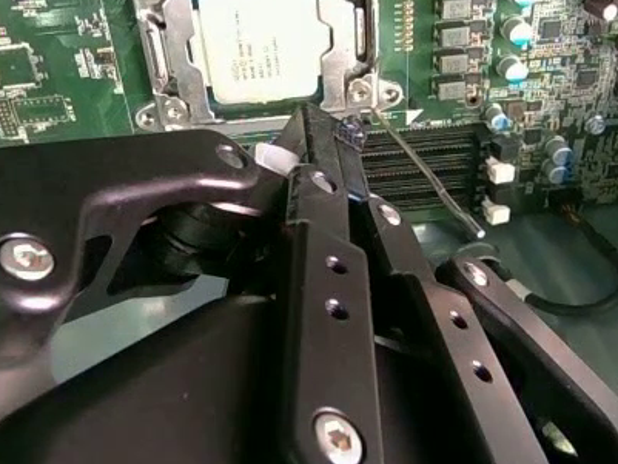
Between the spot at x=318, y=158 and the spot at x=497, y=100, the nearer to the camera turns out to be the spot at x=318, y=158.
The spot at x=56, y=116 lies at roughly 0.227 metres from the camera.
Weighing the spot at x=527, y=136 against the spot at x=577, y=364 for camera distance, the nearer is the spot at x=577, y=364.
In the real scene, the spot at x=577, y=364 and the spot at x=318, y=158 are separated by 0.063 metres, point to point.
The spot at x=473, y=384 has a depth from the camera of 0.084 metres.
